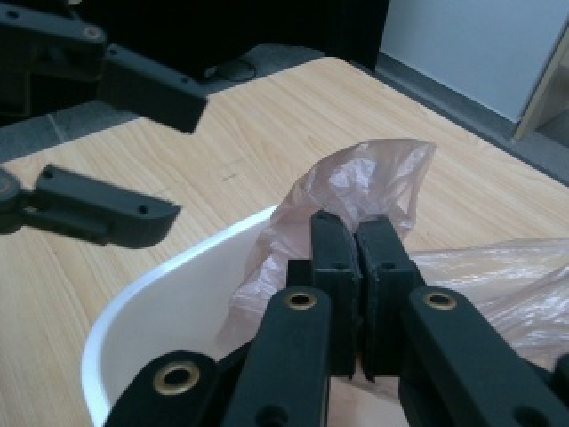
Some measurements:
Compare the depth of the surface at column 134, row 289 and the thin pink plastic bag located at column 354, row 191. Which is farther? the surface at column 134, row 289
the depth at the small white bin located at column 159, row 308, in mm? 163mm
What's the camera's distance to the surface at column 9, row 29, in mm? 137mm
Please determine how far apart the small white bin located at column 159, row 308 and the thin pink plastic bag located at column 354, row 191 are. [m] 0.099m
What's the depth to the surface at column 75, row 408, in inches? 10.7in
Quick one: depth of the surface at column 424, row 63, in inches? 67.2in
